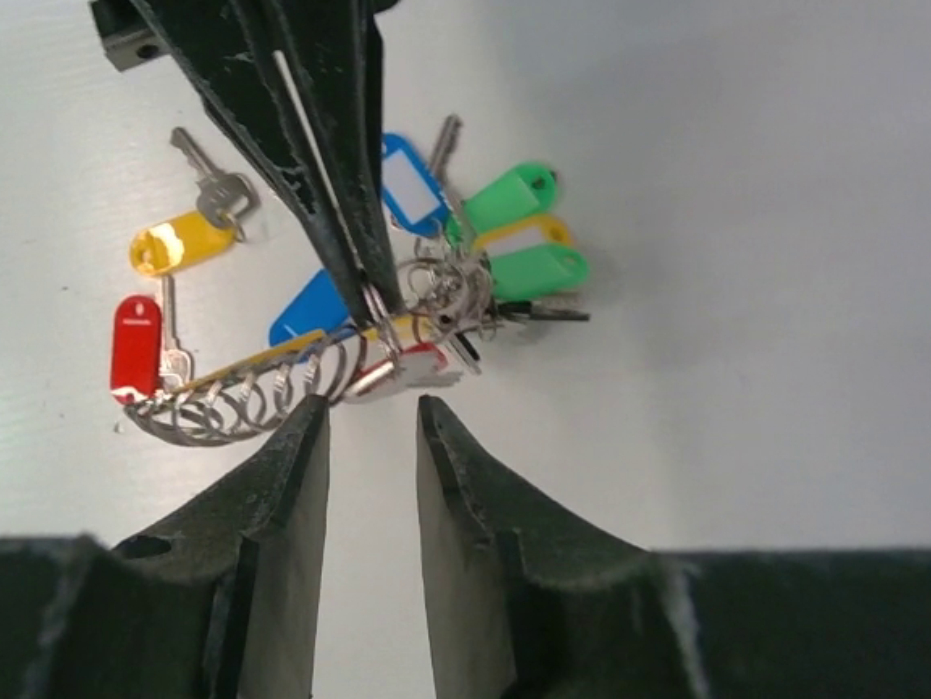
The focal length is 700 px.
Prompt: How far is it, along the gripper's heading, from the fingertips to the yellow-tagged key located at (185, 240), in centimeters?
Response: 14.1

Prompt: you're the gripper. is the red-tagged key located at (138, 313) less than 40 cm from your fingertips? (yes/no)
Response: Yes

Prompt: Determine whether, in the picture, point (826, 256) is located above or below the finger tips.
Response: Above

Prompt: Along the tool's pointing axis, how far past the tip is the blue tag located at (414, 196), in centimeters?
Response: 14.3

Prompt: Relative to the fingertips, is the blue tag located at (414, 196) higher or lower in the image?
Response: Higher

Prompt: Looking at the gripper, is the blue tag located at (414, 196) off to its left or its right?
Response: right

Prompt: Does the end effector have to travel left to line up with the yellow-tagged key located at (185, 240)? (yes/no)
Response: Yes

